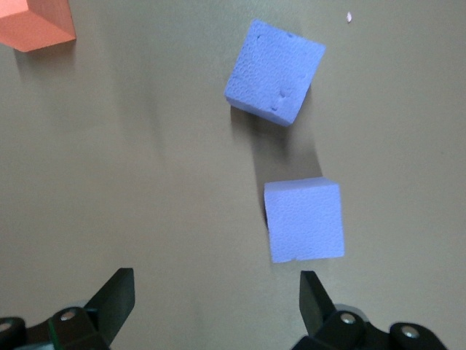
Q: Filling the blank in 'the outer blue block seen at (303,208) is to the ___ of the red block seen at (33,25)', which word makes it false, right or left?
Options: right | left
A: left
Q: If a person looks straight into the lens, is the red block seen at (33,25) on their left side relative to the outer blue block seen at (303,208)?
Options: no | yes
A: no
